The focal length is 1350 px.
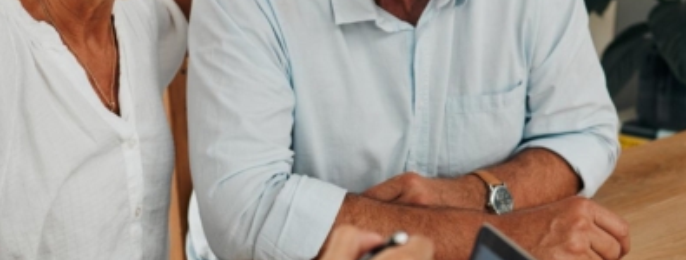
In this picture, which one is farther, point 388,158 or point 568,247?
point 388,158

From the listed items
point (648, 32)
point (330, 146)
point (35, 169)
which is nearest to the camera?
point (35, 169)

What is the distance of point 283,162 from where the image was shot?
1764 mm

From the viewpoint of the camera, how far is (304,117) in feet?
6.08

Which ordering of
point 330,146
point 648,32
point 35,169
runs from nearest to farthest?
point 35,169
point 330,146
point 648,32

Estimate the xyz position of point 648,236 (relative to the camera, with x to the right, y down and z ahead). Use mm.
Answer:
(398, 140, 1795)

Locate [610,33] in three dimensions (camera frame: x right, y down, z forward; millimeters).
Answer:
(820, -295, 4251)

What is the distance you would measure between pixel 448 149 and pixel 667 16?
182cm

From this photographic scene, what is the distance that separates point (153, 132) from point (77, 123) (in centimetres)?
14

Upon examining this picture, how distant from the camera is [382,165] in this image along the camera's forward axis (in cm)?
191

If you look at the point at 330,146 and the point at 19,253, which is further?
the point at 330,146

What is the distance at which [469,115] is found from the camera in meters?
1.94

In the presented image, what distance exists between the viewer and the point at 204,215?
5.70 ft

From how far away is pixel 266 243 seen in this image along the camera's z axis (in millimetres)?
1639

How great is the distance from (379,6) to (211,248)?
420mm

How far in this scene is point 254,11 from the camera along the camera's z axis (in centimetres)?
182

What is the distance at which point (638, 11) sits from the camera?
429cm

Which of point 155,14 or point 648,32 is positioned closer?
point 155,14

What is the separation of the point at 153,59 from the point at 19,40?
270 mm

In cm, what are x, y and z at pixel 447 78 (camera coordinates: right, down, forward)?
(15, -7, 193)

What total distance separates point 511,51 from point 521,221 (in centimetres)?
34

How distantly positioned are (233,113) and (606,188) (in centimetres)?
61

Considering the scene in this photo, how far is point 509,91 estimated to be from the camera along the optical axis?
6.43 ft
